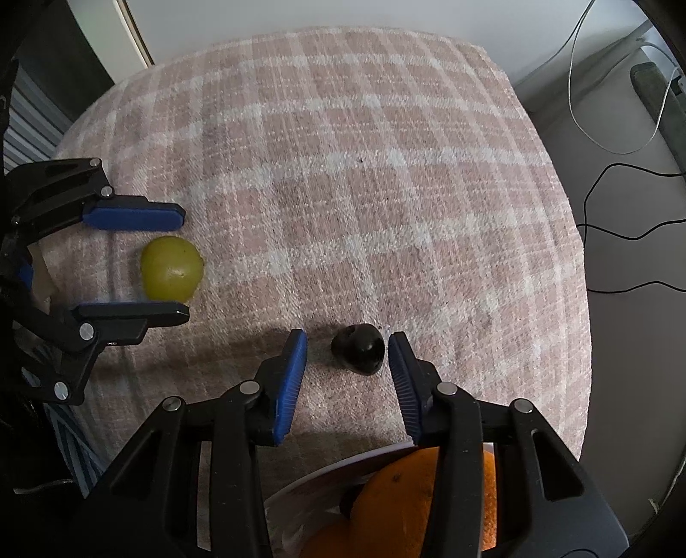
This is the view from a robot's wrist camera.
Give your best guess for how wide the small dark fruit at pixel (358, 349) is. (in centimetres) The width of the small dark fruit at pixel (358, 349) is 2.5 centimetres.
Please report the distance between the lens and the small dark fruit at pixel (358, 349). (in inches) The distance from the camera to the small dark fruit at pixel (358, 349) is 4.5 inches.
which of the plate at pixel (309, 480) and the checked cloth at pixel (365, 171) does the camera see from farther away Ranking the plate at pixel (309, 480) and the checked cloth at pixel (365, 171) by depth, the farther comes out as the checked cloth.
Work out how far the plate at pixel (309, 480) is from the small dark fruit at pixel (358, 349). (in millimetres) The Euclidean distance from the plate at pixel (309, 480) to the small dark fruit at pixel (358, 349) measures 65 millimetres.
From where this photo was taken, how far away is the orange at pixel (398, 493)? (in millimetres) The orange at pixel (398, 493) has a depth from the camera of 69 millimetres.
